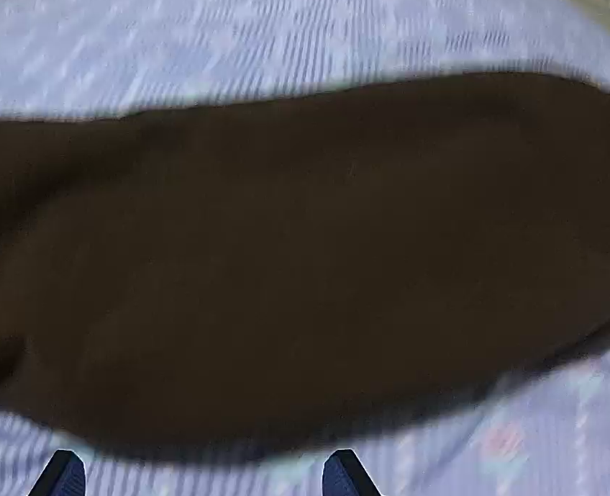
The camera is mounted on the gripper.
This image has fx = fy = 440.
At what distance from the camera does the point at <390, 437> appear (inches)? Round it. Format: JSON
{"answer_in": 7}
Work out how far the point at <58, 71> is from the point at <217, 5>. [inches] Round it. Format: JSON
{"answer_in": 7}
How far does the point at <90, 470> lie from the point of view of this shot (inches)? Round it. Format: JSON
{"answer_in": 6}
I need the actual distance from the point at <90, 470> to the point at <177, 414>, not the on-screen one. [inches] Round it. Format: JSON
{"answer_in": 2}
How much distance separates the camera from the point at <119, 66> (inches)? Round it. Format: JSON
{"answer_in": 14}
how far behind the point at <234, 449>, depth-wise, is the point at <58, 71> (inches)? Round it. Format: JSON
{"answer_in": 7}
